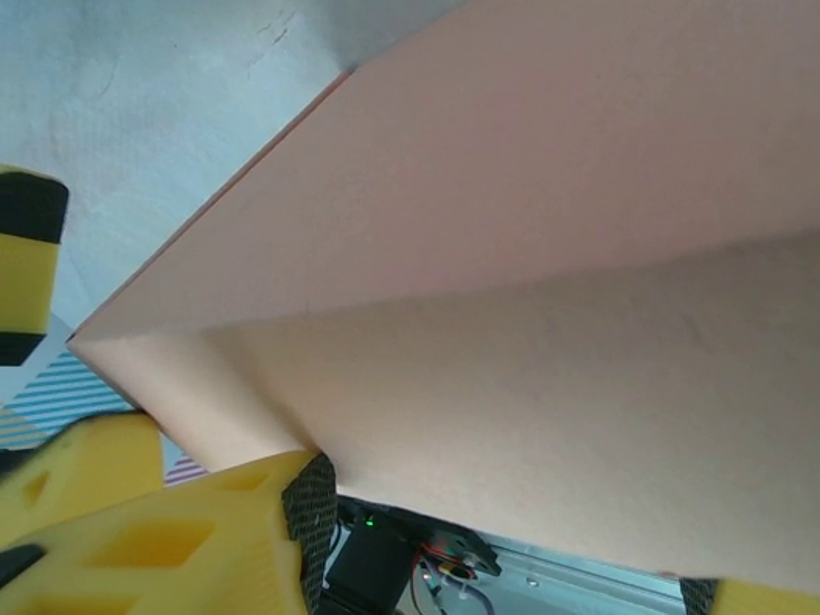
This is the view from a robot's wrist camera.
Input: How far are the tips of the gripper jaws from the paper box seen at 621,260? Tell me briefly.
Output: From the fingertips, the distance to the paper box seen at 621,260 comes to 6.0 cm.
